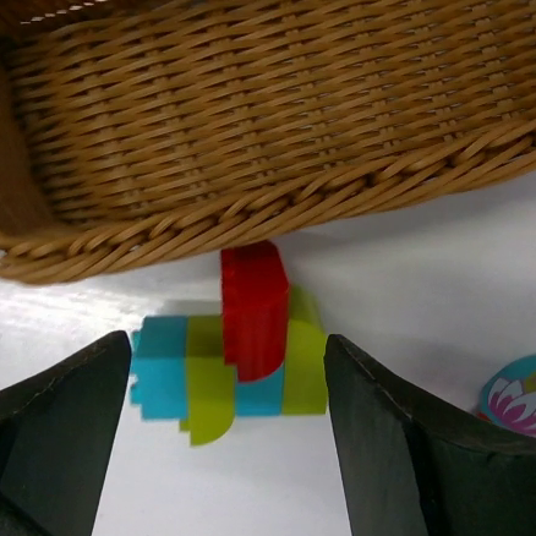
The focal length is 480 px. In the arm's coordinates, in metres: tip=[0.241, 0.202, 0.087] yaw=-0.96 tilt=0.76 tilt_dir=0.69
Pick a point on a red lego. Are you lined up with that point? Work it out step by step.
Red lego: pixel (255, 285)
Going straight down, the gripper lands at: (232, 332)
Gap right in the picture ≈ 0.008 m
Gap up in the picture ≈ 0.015 m
Picture right, in the arm's axes = (cos(yaw), sin(yaw)) = (cos(-0.96), sin(-0.96)) = (0.574, -0.819)
Picture up, in the arm's axes = (-sin(yaw), cos(yaw)) = (0.819, 0.574)
Move = gap right × picture right + gap up × picture up = 0.008 × (0.574, -0.819) + 0.015 × (0.819, 0.574) = (0.017, 0.002) m
Goal = tip + move = (0.241, 0.202) + (0.017, 0.002) = (0.258, 0.204) m
Length of the move = √(0.017² + 0.002²) = 0.017 m
Lined up (within 0.02 m)? 0.017 < 0.02, so yes
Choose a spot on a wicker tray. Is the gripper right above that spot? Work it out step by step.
Wicker tray: pixel (94, 136)
Going straight down, the gripper lands at: (232, 332)
Gap right in the picture ≈ -0.065 m
Gap up in the picture ≈ 0.076 m
Picture right, in the arm's axes = (cos(yaw), sin(yaw)) = (cos(-0.96), sin(-0.96)) = (0.574, -0.819)
Picture up, in the arm's axes = (-sin(yaw), cos(yaw)) = (0.819, 0.574)
Move = gap right × picture right + gap up × picture up = -0.065 × (0.574, -0.819) + 0.076 × (0.819, 0.574) = (0.025, 0.097) m
Goal = tip + move = (0.241, 0.202) + (0.025, 0.097) = (0.266, 0.299) m
Length of the move = √(0.025² + 0.097²) = 0.100 m
Lined up (within 0.02 m)? 0.100 ≥ 0.02, so no
